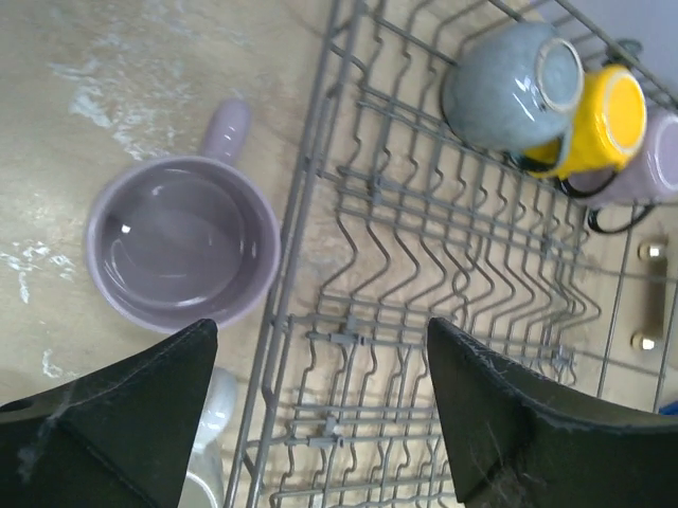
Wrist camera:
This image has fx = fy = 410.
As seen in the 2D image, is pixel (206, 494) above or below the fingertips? below
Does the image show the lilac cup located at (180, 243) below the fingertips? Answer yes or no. no
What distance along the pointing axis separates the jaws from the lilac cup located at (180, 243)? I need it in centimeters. 11.3 centimeters
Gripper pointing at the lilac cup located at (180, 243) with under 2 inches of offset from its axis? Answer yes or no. no
